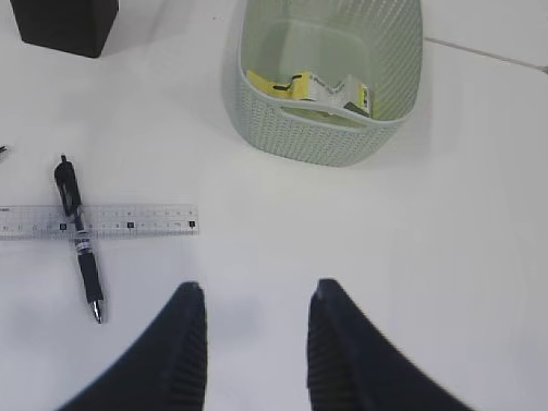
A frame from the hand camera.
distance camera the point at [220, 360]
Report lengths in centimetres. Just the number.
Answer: 39.7
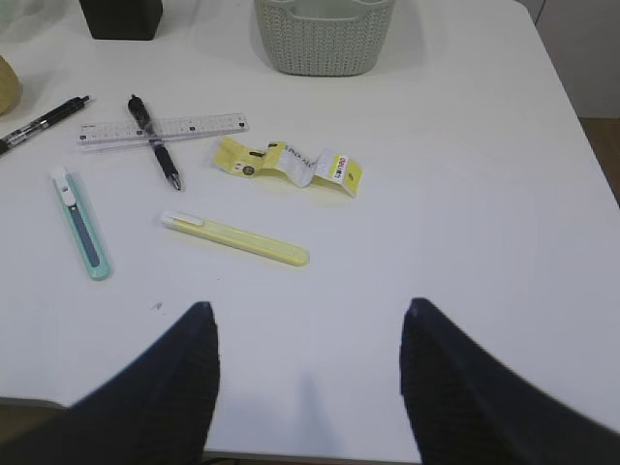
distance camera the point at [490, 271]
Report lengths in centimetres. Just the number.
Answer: 38.8
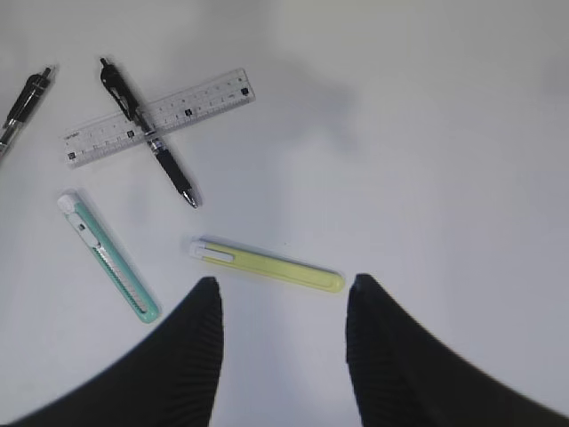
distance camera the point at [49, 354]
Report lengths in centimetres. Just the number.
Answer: 37.9
